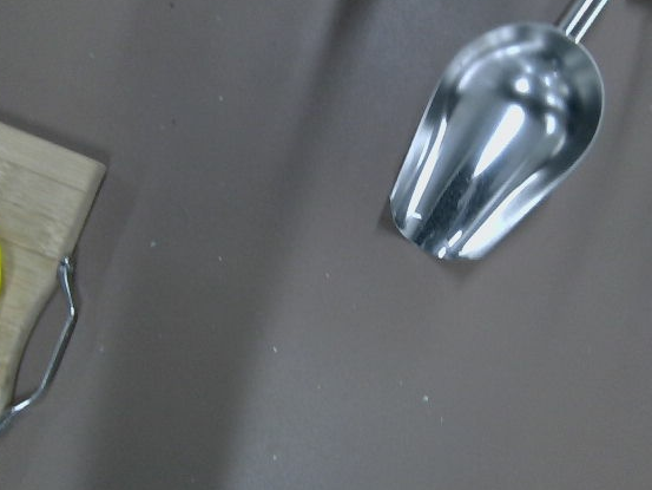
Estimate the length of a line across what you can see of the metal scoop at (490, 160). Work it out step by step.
True span: about 18.3 cm
Opposite edges: (442, 257), (564, 12)
Span in pixels = sqrt((564 - 442)^2 + (257 - 12)^2) = 274 px
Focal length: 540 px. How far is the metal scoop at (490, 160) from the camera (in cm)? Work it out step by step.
Depth = focal length * true span / span in pixels = 540 * 18.3 / 274 = 36.1 cm
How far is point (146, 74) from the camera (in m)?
0.348
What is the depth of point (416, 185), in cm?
33.6
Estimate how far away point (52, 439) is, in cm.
34.4
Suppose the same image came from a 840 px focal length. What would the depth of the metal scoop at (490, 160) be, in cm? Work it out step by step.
Depth = focal length * true span / span in pixels = 840 * 18.3 / 274 = 56.1 cm
